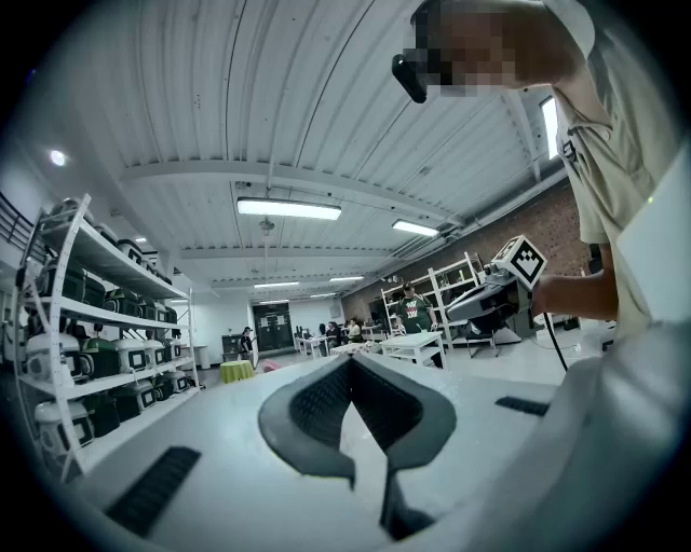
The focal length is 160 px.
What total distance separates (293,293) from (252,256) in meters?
2.423

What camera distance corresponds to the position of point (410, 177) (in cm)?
203.2

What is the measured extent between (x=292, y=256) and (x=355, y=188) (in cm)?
203.4

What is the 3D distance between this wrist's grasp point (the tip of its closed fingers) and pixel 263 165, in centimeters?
194.9

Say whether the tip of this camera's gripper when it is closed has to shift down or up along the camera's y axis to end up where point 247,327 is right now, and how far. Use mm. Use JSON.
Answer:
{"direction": "down", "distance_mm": 1565}

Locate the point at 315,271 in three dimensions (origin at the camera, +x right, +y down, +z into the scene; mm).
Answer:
(-1016, -119, 5118)

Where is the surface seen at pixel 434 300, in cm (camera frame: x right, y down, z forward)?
(237.4, 69.8, 414.7)

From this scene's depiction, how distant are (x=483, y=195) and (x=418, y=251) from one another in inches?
86.81

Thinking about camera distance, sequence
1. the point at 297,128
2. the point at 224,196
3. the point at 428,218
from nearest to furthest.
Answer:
the point at 297,128
the point at 224,196
the point at 428,218

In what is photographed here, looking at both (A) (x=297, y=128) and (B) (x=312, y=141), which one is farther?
(B) (x=312, y=141)

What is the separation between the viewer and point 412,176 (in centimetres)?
202.1

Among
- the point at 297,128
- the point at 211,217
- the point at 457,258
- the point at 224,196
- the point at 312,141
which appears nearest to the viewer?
the point at 297,128

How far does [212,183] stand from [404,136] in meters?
2.222

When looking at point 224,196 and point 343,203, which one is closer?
point 224,196

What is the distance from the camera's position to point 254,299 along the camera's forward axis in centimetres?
478.1

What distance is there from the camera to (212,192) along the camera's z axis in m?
1.524

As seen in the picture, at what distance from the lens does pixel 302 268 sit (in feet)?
15.522

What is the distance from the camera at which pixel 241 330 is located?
172.06 inches

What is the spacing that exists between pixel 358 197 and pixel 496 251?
10.893ft

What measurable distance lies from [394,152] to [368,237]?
7.048 feet

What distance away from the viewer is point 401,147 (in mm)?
1545

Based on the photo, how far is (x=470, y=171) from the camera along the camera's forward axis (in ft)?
6.394

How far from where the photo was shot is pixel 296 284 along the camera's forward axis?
462.2 centimetres

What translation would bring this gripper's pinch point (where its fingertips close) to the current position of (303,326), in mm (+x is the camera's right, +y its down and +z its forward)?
(-1526, 1727, 5298)

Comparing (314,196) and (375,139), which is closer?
(375,139)

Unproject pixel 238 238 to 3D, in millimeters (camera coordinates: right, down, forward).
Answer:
(-1976, -652, 2588)

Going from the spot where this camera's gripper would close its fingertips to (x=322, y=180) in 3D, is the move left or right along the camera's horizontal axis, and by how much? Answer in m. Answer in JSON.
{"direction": "left", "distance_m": 0.294}
